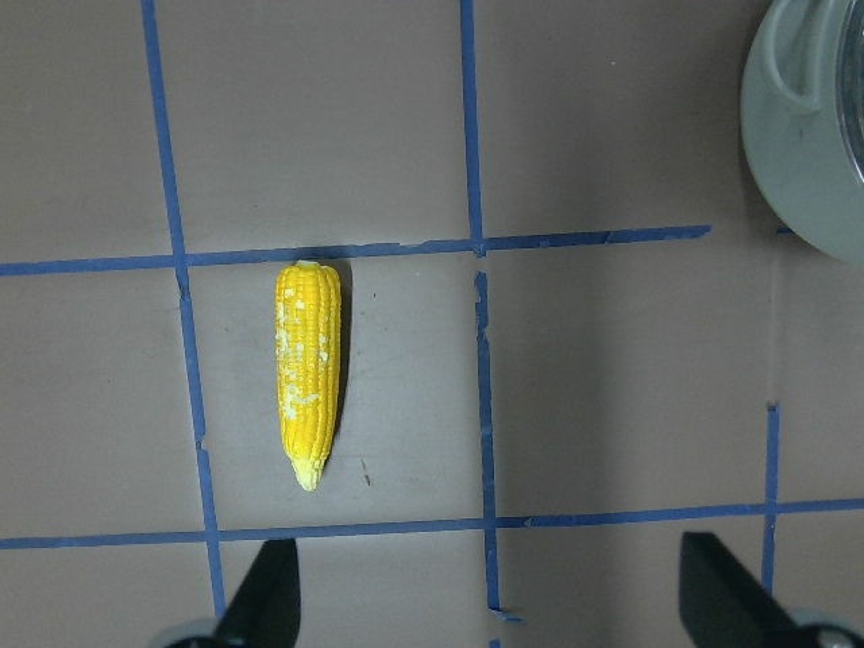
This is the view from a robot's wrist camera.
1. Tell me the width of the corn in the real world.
45 mm
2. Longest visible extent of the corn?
182 mm
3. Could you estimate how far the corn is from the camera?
459 mm
